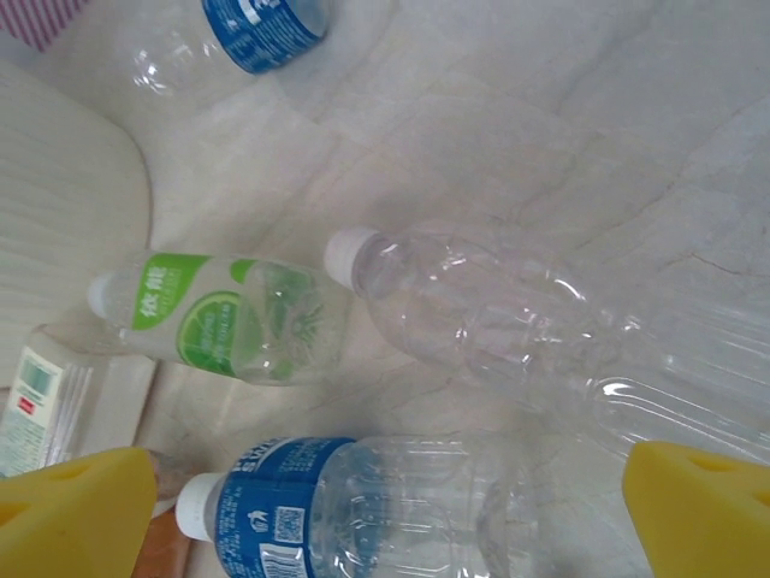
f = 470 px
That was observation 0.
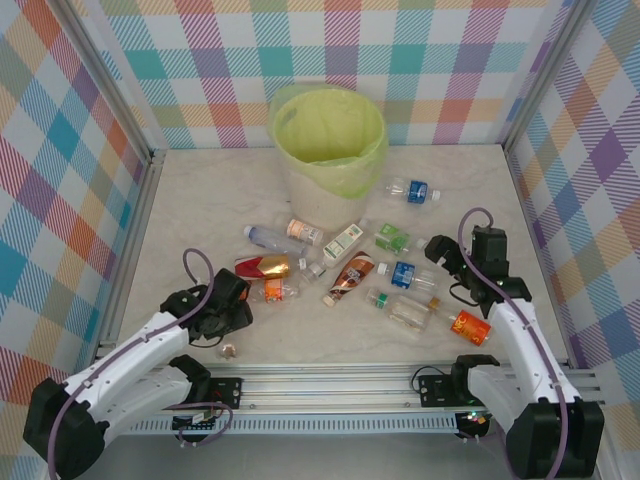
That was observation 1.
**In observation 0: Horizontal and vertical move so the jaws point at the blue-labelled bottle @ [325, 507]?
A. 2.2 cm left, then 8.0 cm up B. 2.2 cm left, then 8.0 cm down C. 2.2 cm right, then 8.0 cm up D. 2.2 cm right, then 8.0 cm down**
B

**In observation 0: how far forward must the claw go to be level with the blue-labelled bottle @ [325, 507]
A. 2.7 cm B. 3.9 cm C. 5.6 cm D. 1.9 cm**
C

